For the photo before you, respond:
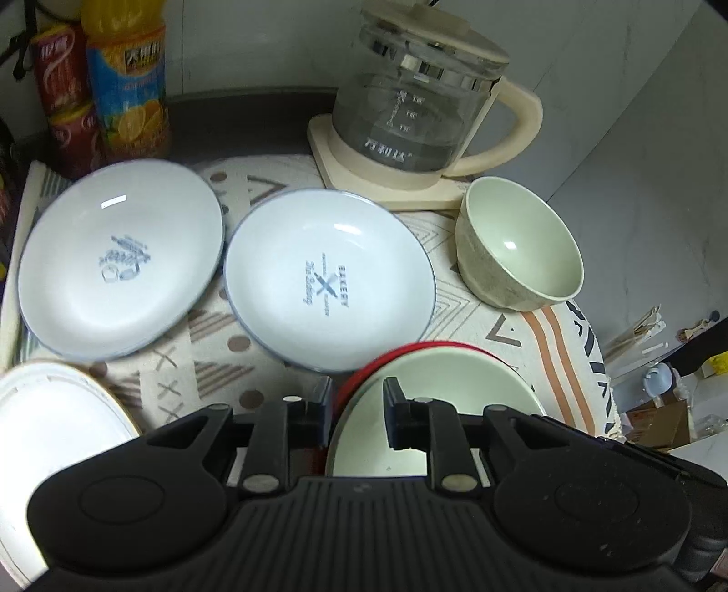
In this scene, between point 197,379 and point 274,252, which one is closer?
point 197,379

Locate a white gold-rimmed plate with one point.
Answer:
(55, 419)

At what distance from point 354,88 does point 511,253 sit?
0.830 feet

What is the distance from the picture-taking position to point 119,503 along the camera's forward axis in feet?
0.143

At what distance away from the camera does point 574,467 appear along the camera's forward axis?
5.7cm

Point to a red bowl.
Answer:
[410,349]

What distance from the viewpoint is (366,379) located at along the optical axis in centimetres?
17.1

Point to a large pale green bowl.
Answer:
(455,401)

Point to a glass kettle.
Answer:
(419, 114)

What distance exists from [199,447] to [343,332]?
207mm

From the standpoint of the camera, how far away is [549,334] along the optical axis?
0.334 metres

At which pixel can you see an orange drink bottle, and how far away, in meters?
(128, 82), 0.197 meters

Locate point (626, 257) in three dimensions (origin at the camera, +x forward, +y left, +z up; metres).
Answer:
(0.697, -0.715, 0.120)

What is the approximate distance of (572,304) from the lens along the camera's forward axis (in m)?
0.365

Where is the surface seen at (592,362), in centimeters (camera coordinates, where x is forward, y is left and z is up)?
(33.5, -28.0, -7.2)

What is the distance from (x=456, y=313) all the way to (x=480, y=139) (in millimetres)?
443

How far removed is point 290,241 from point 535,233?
269mm

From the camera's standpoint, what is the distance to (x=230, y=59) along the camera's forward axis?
297 mm

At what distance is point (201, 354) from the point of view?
0.765 ft

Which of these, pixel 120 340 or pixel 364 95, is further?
pixel 364 95

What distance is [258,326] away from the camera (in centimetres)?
24.1

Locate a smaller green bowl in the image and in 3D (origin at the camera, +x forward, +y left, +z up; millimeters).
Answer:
(523, 255), at (363, -192, 55)

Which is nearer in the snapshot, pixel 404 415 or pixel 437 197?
pixel 404 415
